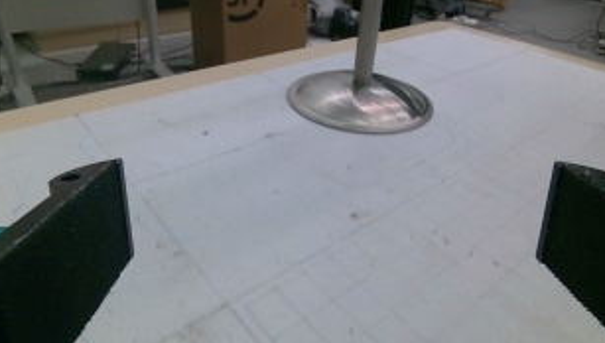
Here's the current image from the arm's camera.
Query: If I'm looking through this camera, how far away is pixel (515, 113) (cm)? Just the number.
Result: 45
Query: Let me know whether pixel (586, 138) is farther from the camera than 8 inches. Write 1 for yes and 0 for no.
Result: 1
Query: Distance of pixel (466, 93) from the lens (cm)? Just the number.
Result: 48
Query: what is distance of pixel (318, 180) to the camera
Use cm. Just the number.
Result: 32
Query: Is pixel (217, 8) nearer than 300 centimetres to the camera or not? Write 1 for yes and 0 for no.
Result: 1
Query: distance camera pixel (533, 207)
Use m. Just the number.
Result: 0.31
